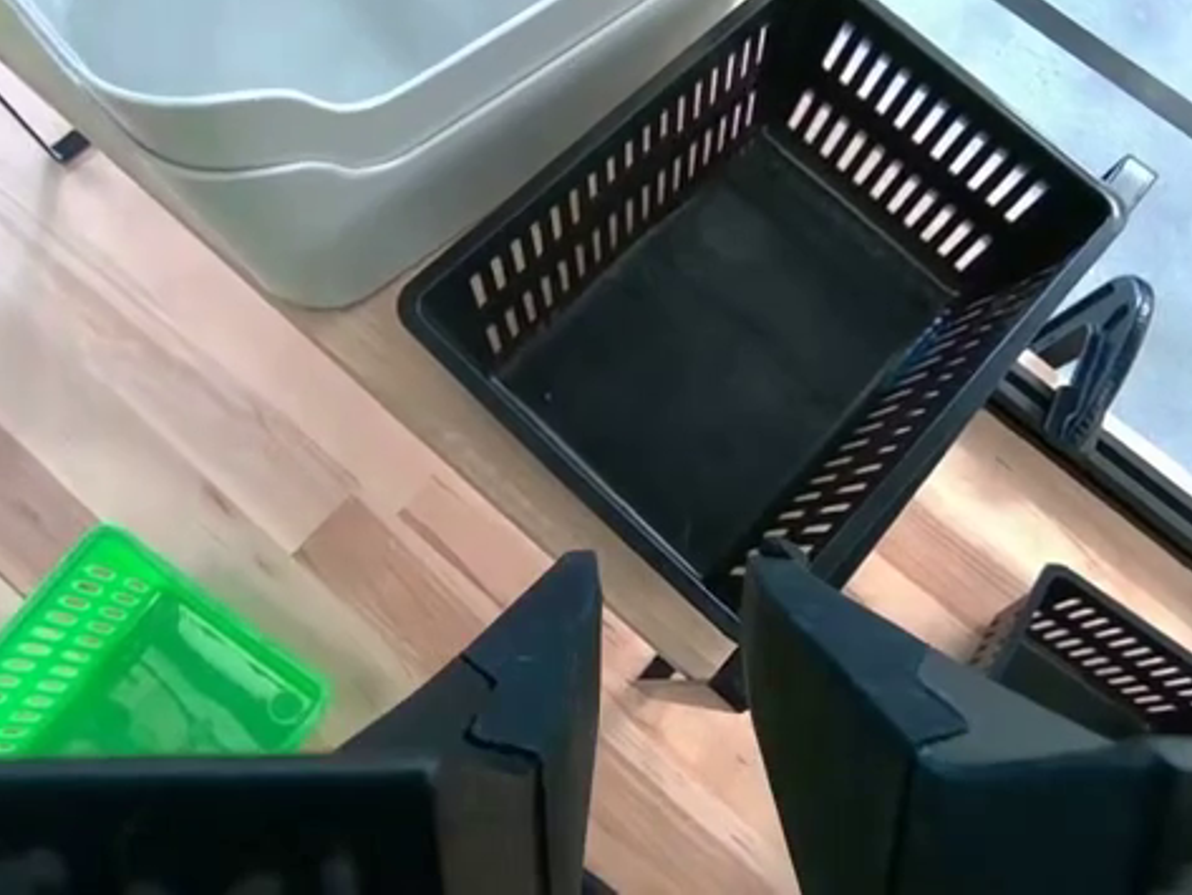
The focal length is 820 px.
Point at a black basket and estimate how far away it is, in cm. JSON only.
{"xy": [742, 306], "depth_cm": 24.6}
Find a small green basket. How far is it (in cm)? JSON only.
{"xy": [124, 669], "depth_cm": 34.7}
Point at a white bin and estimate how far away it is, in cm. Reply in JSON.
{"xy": [260, 49], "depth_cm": 26.2}
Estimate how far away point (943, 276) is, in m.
0.26
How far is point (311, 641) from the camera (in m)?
0.36
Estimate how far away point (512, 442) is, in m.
0.23
